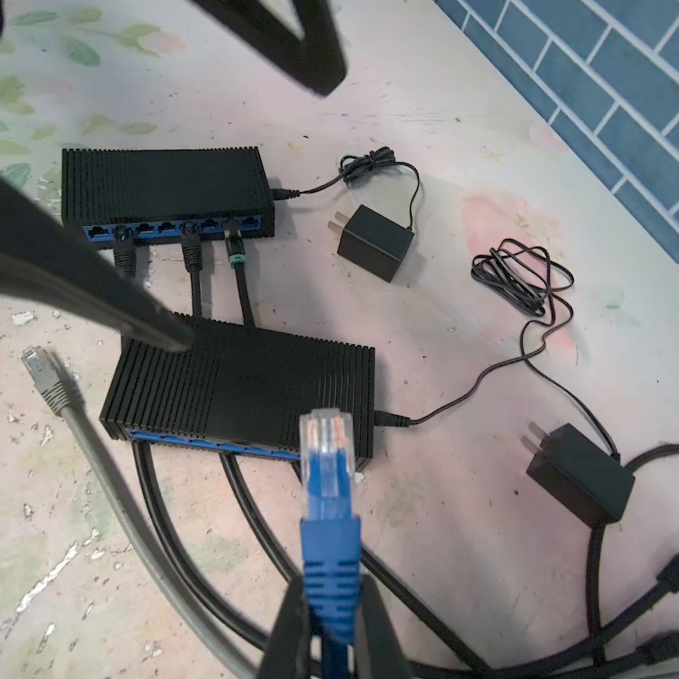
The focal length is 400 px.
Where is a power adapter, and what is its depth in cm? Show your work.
Pixel: (578, 474)
Opposite edges: (555, 496), (595, 445)
Size in the image = √((595 - 555)² + (496 - 445)²) = 65 px
Actual size ≈ 4.0 cm
Distance = focal length × actual size / size in the image = 400 × 4.0 / 65 = 24.6 cm
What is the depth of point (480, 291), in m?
0.33
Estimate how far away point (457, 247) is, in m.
0.35
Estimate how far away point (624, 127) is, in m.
0.45
